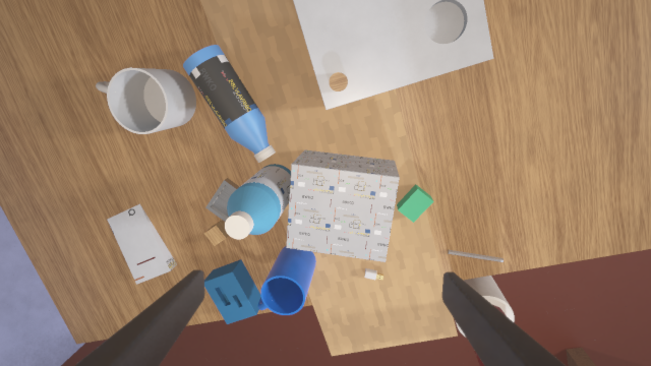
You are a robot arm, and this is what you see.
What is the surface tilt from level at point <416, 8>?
0 degrees
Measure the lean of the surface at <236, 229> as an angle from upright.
90 degrees
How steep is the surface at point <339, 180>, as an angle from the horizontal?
0 degrees
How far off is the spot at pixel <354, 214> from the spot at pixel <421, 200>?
11.8 cm
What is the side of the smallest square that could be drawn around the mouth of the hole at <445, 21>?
4.7 cm
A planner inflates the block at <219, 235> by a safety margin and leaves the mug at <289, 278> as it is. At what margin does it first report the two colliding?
8.9 cm
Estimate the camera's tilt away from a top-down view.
18 degrees
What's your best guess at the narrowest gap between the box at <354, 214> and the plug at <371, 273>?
6.7 cm
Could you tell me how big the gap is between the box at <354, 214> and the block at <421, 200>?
1.4 cm
